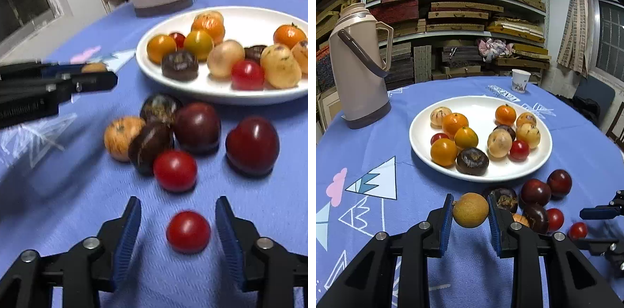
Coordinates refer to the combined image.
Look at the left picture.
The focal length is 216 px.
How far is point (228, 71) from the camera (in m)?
0.20
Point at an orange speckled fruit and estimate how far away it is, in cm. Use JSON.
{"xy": [121, 137], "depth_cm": 17.2}
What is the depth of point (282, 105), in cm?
19.7
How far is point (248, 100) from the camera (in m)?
0.17
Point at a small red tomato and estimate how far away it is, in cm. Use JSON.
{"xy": [188, 232], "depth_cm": 11.9}
